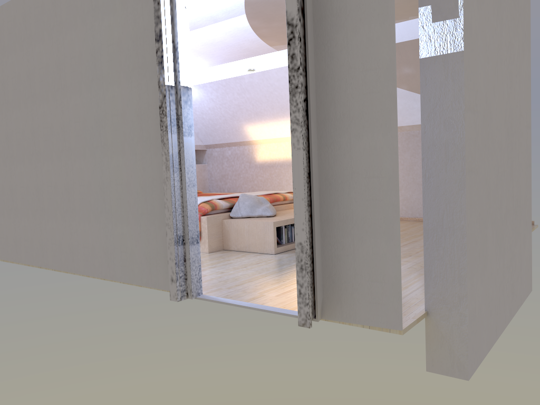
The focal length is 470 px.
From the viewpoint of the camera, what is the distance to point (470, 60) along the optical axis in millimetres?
2353

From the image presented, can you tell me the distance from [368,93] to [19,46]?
3433 mm

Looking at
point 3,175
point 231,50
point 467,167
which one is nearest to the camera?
point 467,167

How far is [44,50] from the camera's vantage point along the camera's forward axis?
12.8 feet

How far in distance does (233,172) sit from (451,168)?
627 centimetres

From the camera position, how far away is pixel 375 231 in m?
2.23

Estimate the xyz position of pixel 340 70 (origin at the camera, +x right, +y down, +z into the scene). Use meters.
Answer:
(0.34, -0.64, 2.27)

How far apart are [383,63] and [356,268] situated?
3.21ft

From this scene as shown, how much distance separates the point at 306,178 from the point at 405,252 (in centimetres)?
223

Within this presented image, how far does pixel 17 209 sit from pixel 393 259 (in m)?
3.72

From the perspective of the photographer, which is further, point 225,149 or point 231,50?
point 225,149

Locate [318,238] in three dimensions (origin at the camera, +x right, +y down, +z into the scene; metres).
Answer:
(0.25, 0.18, 2.40)

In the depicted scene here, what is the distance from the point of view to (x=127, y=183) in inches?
132

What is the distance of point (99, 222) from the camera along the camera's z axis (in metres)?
3.61

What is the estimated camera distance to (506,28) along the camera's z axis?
9.99ft

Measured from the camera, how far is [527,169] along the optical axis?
3729mm

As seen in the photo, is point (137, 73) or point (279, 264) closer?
point (137, 73)

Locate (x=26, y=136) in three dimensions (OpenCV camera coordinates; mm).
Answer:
(-2188, -595, 4205)

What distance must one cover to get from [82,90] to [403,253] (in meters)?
2.98

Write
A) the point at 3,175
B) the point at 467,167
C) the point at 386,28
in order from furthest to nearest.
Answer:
the point at 3,175, the point at 467,167, the point at 386,28

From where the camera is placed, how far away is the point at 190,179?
9.49 ft

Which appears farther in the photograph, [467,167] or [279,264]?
[279,264]

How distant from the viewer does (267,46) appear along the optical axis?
238 inches
